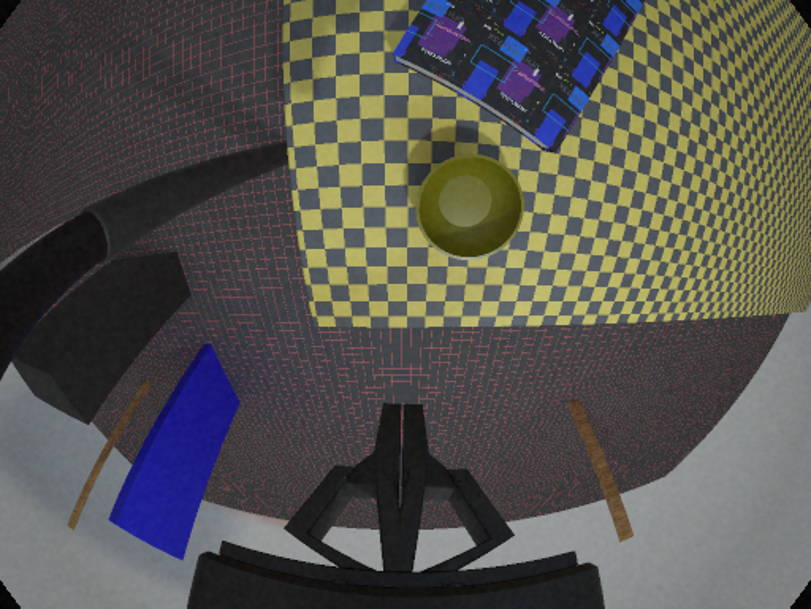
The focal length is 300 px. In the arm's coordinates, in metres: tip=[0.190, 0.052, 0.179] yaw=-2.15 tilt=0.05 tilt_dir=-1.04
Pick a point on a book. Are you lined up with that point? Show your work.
Book: at (520, 56)
Going straight down, the gripper lands at: (402, 239)
Gap right in the picture ~ 0.093 m
Gap up in the picture ~ 0.189 m
Picture right, in the arm's axes = (cos(yaw), sin(yaw)) = (cos(-2.15), sin(-2.15)) = (-0.547, -0.837)
Picture up, in the arm's axes = (-sin(yaw), cos(yaw)) = (0.837, -0.547)
Move = gap right * picture right + gap up * picture up = 0.093 * (-0.547, -0.837) + 0.189 * (0.837, -0.547) = (0.107, -0.181) m
New position = tip + move = (0.190, 0.052) + (0.107, -0.181) = (0.297, -0.129) m
Distance to move = sqrt(0.107**2 + (-0.181)**2) = 0.210 m
Lined up (within 0.02 m)? 0.210 >= 0.02, so no
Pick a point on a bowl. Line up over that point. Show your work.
Bowl: at (469, 206)
Going straight down, the gripper lands at: (402, 239)
Gap right in the picture ~ 0.064 m
Gap up in the picture ~ 0.039 m
Picture right, in the arm's axes = (cos(yaw), sin(yaw)) = (cos(-2.15), sin(-2.15)) = (-0.547, -0.837)
Picture up, in the arm's axes = (-sin(yaw), cos(yaw)) = (0.837, -0.547)
Move = gap right * picture right + gap up * picture up = 0.064 * (-0.547, -0.837) + 0.039 * (0.837, -0.547) = (-0.002, -0.075) m
New position = tip + move = (0.190, 0.052) + (-0.002, -0.075) = (0.188, -0.023) m
Distance to move = sqrt((-0.002)**2 + (-0.075)**2) = 0.075 m
Lined up before moving (within 0.02 m)? 0.075 >= 0.02, so no
